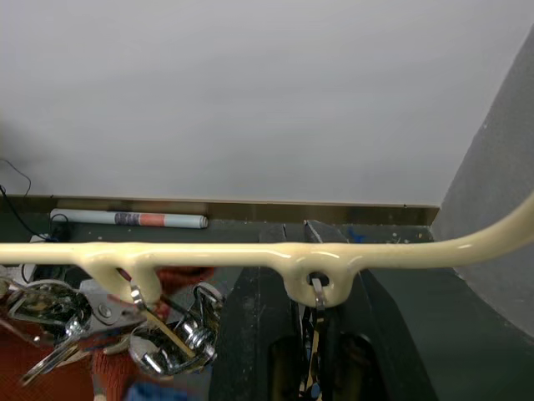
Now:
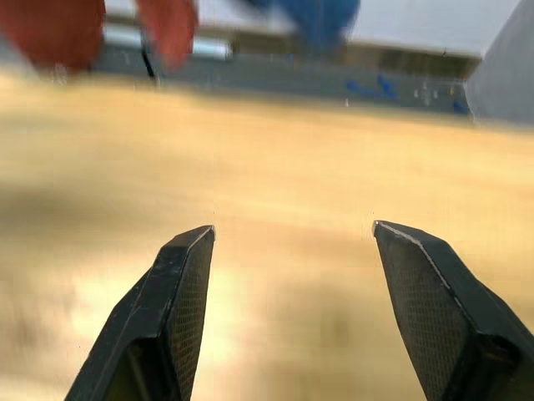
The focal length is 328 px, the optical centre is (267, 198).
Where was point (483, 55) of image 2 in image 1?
[439, 205]
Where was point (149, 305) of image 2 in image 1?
on the gripper
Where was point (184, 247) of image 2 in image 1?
on the gripper
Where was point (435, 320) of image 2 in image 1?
on the gripper
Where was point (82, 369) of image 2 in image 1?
on the gripper
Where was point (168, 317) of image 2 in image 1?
on the gripper
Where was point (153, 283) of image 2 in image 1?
on the gripper
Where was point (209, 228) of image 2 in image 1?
on the gripper
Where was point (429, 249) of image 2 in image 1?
on the gripper
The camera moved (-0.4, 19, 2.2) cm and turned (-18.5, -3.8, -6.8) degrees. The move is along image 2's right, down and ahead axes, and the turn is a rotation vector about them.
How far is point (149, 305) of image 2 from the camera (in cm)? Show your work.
Match in image 1: it moves with the camera, so can't triangulate
Estimated depth ≈ 6.2 cm
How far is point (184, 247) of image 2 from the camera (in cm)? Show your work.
Match in image 1: it moves with the camera, so can't triangulate
Estimated depth ≈ 7.6 cm
